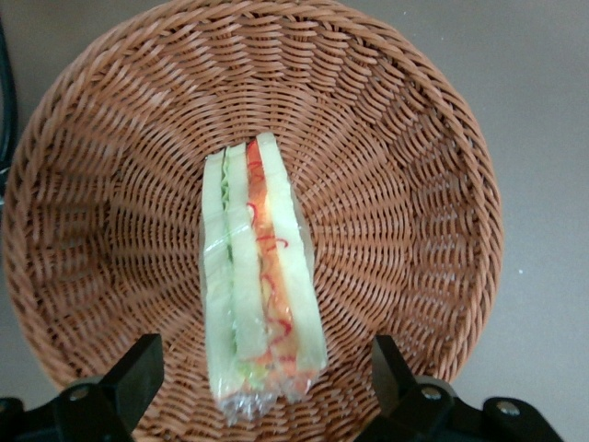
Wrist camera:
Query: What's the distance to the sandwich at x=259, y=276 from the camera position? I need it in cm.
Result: Looks like 16.4 cm.
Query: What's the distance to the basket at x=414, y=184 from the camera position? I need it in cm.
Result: Looks like 25.0 cm.
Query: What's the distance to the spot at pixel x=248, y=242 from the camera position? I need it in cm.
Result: Looks like 17.6 cm.
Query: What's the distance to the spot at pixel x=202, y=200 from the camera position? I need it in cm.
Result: Looks like 20.7 cm.
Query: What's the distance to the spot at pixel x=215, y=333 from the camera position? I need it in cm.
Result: Looks like 15.1 cm.
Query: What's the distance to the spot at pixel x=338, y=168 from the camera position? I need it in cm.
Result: Looks like 24.5 cm.
